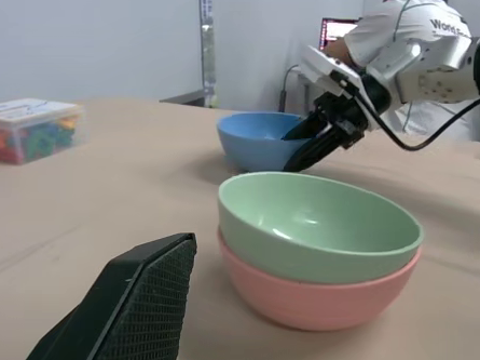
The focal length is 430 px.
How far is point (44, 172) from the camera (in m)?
0.500
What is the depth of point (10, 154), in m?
0.516
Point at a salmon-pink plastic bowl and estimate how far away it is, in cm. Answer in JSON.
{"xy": [317, 296], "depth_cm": 22.1}
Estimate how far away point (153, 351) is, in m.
0.076
